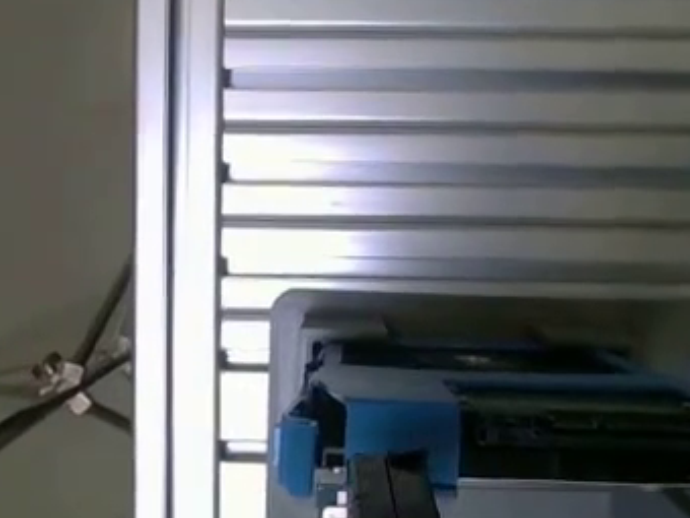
Query: Pixel [622, 173] vs pixel [425, 456], which is nearer the lens?
Result: Pixel [425, 456].
Query: please estimate depth for pixel [76, 92]
Round it. Say it as you would aloud.
Result: Forty-nine inches.
Query: Any idea how far pixel [76, 92] is from pixel [486, 474]? Round it. Say it as you would aloud.
Result: Forty-six inches.
Query: Which object, pixel [169, 437] or pixel [486, 474], has more distance to the camera?
Result: Pixel [169, 437].
Query: How far does pixel [289, 43] lie from the point of view of this shot? Round it. Say it as you would aloud.
Result: Fourteen inches.
Query: How far away from the viewer does pixel [141, 382] sit? Round it. Say it as you would aloud.
Result: Fourteen inches.
Query: What's the straight distance from pixel [425, 456] over to pixel [141, 382]? Round it. Say it as you would aloud.
Result: Eight inches.
Query: What distance is there between pixel [622, 173] and pixel [169, 437]? Round it. Say it as you would aloud.
Result: Nine inches.
